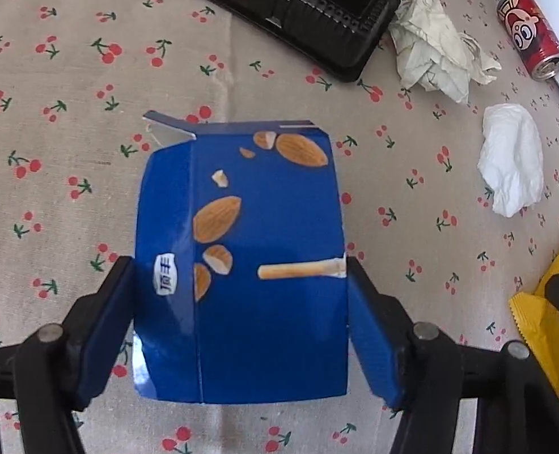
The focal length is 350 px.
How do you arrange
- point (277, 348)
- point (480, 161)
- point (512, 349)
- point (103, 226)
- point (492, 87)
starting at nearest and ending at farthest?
point (512, 349), point (277, 348), point (103, 226), point (480, 161), point (492, 87)

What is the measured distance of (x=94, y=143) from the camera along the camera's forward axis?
0.141 meters

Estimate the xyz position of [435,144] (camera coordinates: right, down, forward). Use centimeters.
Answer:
(10.1, -4.9, 20.3)

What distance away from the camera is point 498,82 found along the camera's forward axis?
0.236 m

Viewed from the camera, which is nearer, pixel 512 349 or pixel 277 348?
pixel 512 349

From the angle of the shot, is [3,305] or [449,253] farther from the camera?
[449,253]

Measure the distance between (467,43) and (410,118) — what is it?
70 mm

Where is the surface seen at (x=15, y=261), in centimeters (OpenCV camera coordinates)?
(-11.3, 2.0, 12.0)

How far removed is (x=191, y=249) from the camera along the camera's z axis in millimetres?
103

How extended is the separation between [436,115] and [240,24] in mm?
140

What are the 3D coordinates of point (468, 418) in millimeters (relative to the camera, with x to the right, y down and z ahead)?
(120, 123, 171)

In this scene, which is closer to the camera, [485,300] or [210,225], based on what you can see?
[210,225]

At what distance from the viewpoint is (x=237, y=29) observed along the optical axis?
17.5 cm

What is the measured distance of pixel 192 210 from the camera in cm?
10.5

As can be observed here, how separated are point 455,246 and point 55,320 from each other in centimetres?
21.2

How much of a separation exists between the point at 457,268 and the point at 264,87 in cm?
15.4

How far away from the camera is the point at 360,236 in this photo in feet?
0.567

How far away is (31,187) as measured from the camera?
0.128m

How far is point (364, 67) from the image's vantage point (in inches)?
7.73

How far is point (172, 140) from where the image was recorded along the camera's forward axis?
12.0 cm

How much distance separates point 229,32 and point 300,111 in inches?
2.45

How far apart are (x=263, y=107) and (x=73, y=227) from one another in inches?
4.29

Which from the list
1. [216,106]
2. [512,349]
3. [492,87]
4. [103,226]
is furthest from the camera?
[492,87]
